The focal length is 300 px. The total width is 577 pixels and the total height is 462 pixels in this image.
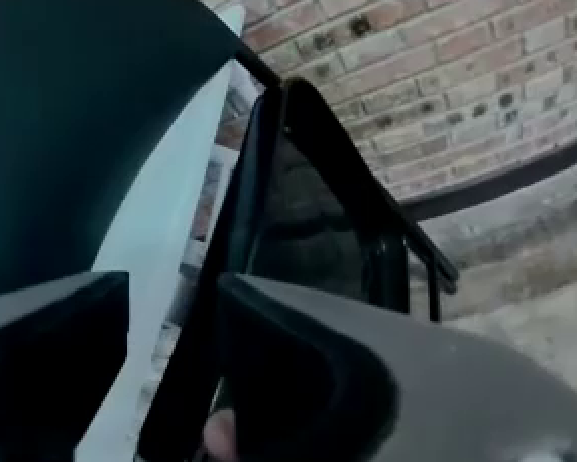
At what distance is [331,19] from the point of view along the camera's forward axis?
468mm

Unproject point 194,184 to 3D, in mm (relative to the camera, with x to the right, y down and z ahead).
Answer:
(-63, -30, 206)

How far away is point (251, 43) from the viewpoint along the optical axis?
496 millimetres

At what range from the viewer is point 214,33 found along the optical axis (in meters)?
0.268

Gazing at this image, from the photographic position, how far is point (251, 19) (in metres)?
0.456

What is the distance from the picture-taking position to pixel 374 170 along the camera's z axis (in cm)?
79.8

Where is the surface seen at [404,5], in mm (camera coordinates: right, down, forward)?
(231, -358, 453)

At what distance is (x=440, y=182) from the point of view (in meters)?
0.843

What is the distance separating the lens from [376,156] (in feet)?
2.480

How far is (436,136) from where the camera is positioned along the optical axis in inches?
27.86

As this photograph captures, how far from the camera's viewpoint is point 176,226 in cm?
18.4
